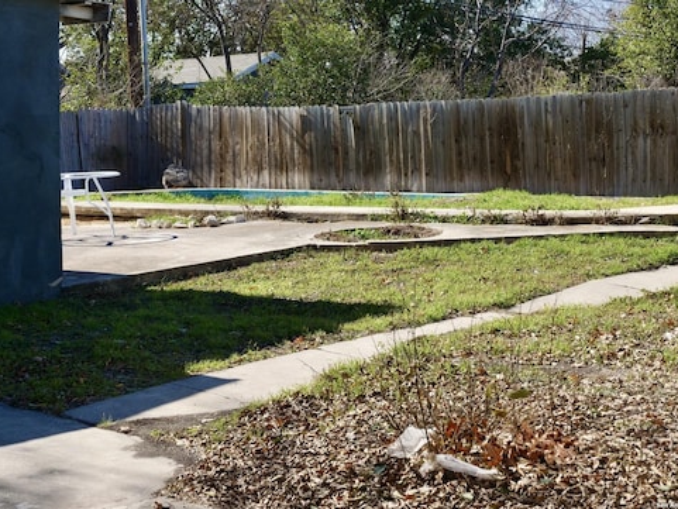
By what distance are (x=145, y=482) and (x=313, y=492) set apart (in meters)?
0.90

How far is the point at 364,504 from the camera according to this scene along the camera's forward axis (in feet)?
14.8

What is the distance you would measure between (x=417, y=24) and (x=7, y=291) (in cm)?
2638

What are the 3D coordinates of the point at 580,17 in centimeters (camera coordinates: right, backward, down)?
(803, -3641, -789)

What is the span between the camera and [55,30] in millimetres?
9874

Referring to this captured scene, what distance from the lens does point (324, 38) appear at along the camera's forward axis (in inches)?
1054

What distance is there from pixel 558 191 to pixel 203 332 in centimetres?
1190

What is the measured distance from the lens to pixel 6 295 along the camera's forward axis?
9589 mm

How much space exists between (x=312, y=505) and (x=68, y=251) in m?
8.87

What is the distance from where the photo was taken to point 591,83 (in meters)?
33.7

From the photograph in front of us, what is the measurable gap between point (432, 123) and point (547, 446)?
53.3 feet

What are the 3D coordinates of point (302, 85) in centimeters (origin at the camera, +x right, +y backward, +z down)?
(-91, -2697, -421)

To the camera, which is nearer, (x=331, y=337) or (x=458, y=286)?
(x=331, y=337)

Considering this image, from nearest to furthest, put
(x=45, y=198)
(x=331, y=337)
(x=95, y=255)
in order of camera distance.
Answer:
1. (x=331, y=337)
2. (x=45, y=198)
3. (x=95, y=255)

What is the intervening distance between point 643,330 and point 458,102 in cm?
1290

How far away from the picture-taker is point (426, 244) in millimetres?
12597

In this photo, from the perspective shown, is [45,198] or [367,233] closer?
[45,198]

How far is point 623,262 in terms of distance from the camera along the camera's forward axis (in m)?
11.2

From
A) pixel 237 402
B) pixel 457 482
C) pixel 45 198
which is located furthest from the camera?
pixel 45 198

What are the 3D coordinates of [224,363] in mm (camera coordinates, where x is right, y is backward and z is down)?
(-802, -7601, 762)

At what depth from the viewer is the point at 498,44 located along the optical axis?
118ft

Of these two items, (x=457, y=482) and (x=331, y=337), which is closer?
(x=457, y=482)

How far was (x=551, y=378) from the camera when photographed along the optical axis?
6281 mm
